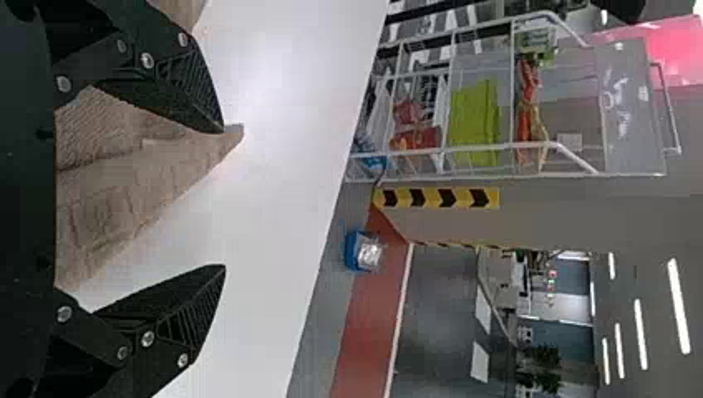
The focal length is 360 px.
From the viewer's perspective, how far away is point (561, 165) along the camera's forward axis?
2002 mm

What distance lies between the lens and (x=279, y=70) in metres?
0.36

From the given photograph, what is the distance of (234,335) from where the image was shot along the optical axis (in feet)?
0.99

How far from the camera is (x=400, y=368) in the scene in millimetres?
2955

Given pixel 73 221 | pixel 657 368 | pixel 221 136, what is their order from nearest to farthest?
pixel 73 221 → pixel 221 136 → pixel 657 368

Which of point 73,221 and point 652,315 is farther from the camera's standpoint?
point 652,315

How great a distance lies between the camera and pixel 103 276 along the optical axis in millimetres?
221

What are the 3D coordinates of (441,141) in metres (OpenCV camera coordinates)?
(0.393, -0.258, 1.668)

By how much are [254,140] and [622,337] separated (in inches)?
392.23

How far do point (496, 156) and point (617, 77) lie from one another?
2.197 ft

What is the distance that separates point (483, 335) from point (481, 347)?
348mm

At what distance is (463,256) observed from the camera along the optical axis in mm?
5166

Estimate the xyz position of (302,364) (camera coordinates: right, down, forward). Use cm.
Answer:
(-26.7, 81.8, 176.0)

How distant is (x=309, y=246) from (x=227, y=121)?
0.514ft

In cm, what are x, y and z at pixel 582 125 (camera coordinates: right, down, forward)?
(130.8, -41.9, 206.9)

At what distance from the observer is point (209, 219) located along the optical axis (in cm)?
28.7

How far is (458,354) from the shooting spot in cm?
475.5

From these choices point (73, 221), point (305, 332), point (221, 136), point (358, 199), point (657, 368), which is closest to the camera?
point (73, 221)

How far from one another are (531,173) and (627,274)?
759.2cm

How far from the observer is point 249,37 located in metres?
0.33

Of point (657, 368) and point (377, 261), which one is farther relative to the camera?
point (657, 368)

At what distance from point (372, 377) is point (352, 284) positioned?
77.0 centimetres

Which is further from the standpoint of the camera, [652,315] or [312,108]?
[652,315]
